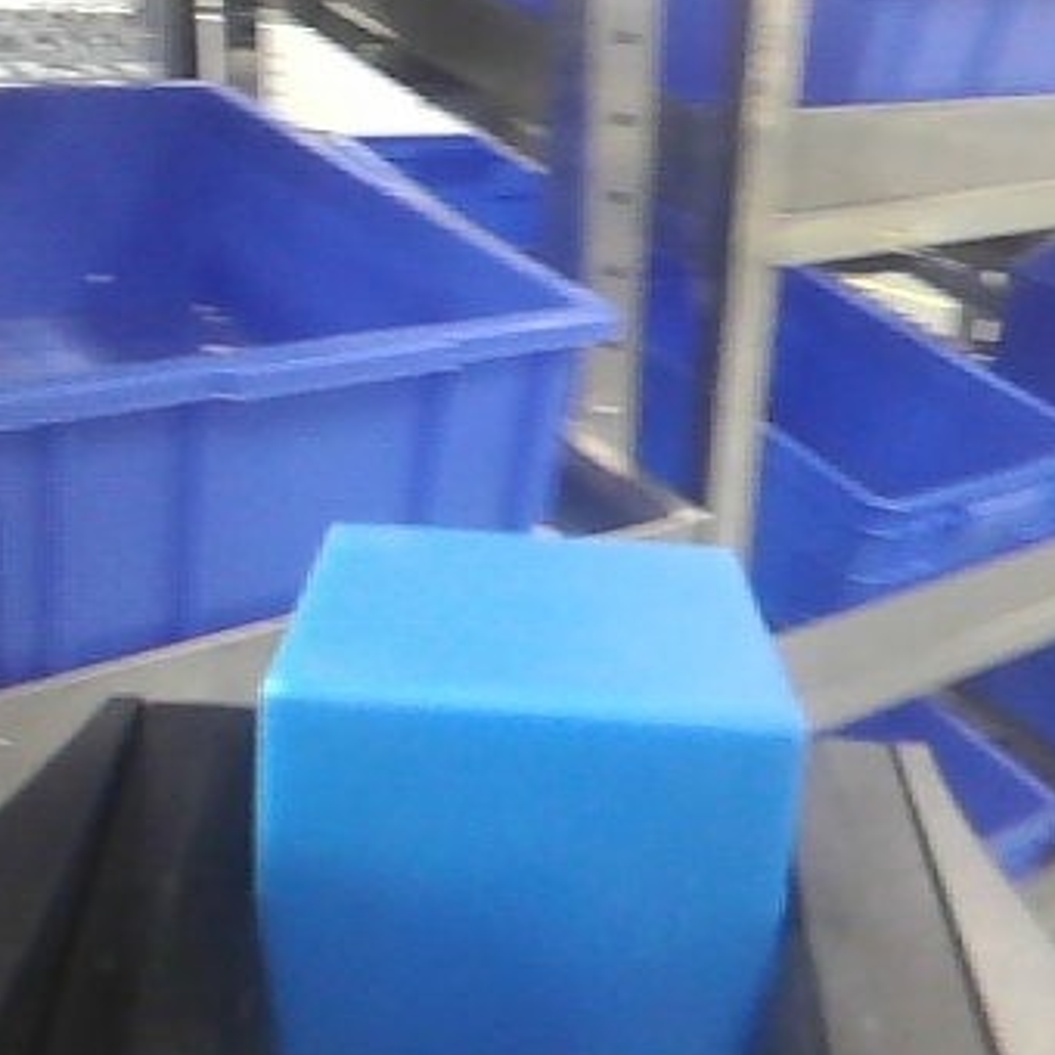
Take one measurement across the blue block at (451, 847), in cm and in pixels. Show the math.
Actual size ≈ 3.2 cm
Endpoints: (257, 839), (790, 863)
Size in the image = √((790 − 257)² + (863 − 839)²) = 534 px
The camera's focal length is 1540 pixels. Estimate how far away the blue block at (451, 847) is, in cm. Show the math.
Distance = focal length × actual size / size in the image = 1540 × 3.2 / 534 = 9.2 cm
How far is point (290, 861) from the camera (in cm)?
9.4
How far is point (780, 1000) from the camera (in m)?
0.094
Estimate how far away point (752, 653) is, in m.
0.098
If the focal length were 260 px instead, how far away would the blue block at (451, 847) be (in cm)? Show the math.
Distance = focal length × actual size / size in the image = 260 × 3.2 / 534 = 1.6 cm
